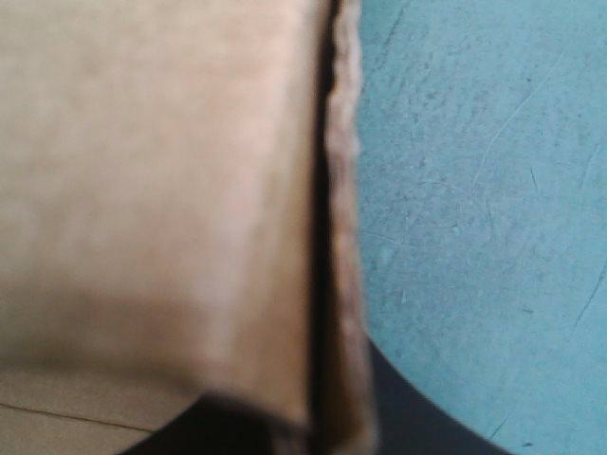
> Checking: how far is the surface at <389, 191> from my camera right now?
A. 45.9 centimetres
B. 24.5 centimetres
B
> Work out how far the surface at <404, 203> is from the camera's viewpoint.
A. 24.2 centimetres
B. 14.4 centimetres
A
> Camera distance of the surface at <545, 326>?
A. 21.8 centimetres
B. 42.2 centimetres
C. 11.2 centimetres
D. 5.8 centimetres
A
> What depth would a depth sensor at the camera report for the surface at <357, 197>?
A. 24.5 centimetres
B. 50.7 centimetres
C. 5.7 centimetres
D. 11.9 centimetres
A
